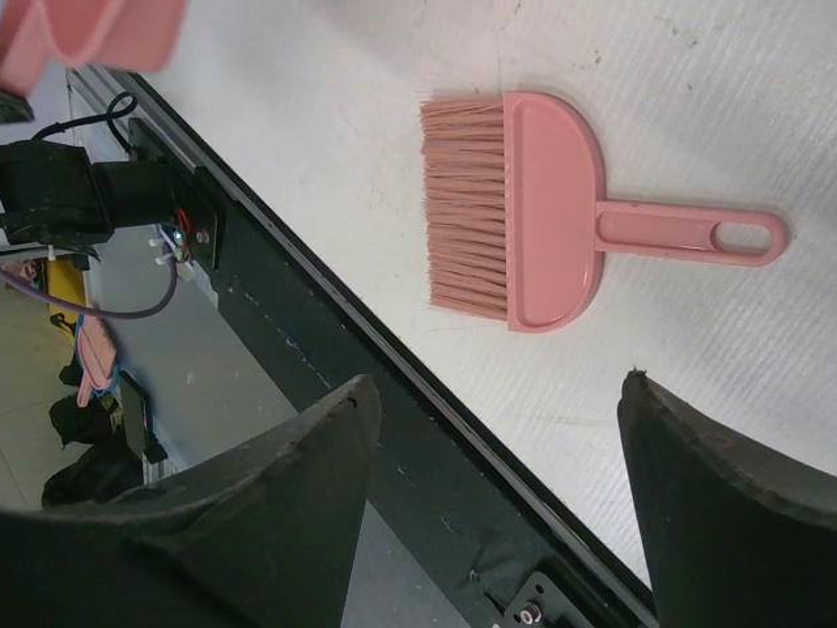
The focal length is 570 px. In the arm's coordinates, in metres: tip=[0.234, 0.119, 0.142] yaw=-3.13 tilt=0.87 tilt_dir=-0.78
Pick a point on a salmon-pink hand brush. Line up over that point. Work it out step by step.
Salmon-pink hand brush: pixel (525, 223)
Going straight down, the gripper lands at: (692, 291)
Error right in the picture ≈ -0.087 m
Error up in the picture ≈ 0.023 m
Picture right, in the arm's axes = (cos(yaw), sin(yaw)) = (cos(-3.13), sin(-3.13)) = (-1.000, -0.012)
Picture up, in the arm's axes = (-sin(yaw), cos(yaw)) = (0.012, -1.000)
Move = error right × picture right + error up × picture up = -0.087 × (-1.000, -0.012) + 0.023 × (0.012, -1.000) = (0.087, -0.022) m
Goal = tip + move = (0.234, 0.119) + (0.087, -0.022) = (0.321, 0.097) m
Distance to move = √(0.087² + (-0.022)²) = 0.090 m
Lined up to begin with (within 0.02 m)? 0.090 ≥ 0.02, so no
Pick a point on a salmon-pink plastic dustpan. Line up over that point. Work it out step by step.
Salmon-pink plastic dustpan: pixel (117, 33)
Going straight down, the gripper lands at: (692, 291)
Error right in the picture ≈ -0.182 m
Error up in the picture ≈ 0.104 m
Picture right, in the arm's axes = (cos(yaw), sin(yaw)) = (cos(-3.13), sin(-3.13)) = (-1.000, -0.012)
Picture up, in the arm's axes = (-sin(yaw), cos(yaw)) = (0.012, -1.000)
Move = error right × picture right + error up × picture up = -0.182 × (-1.000, -0.012) + 0.104 × (0.012, -1.000) = (0.183, -0.102) m
Goal = tip + move = (0.234, 0.119) + (0.183, -0.102) = (0.417, 0.017) m
Distance to move = √(0.183² + (-0.102)²) = 0.210 m
Lined up to begin with (within 0.02 m)? 0.210 ≥ 0.02, so no
